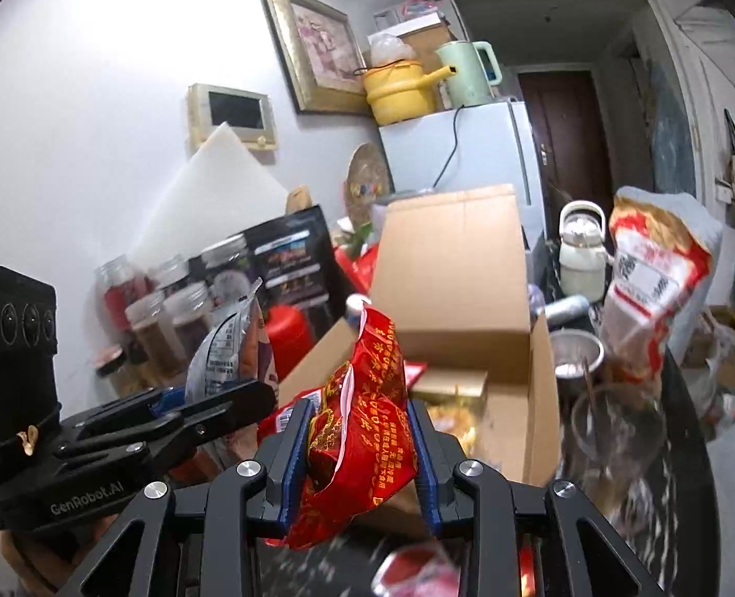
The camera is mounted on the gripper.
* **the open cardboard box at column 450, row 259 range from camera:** 17.7 in.
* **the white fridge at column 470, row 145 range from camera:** 35.8 in.
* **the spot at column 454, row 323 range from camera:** 15.8 in.
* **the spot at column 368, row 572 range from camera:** 8.3 in.
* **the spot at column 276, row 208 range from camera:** 26.1 in.
